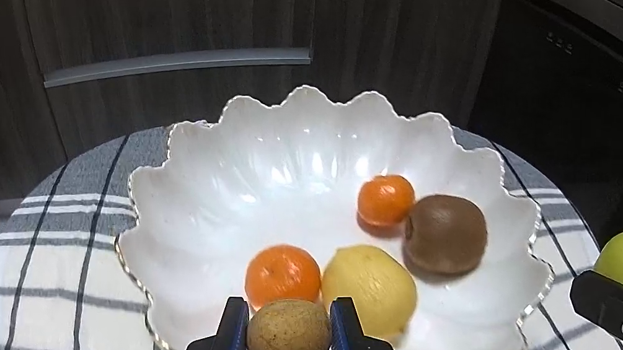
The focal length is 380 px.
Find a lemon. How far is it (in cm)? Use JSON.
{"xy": [360, 272], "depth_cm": 20.6}
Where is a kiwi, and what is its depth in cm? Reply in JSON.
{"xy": [442, 228], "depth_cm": 24.2}
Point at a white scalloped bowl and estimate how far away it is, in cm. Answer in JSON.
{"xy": [253, 180], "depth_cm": 32.1}
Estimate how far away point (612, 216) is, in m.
0.44
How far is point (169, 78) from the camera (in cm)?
72.8
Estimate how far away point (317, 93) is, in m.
0.33
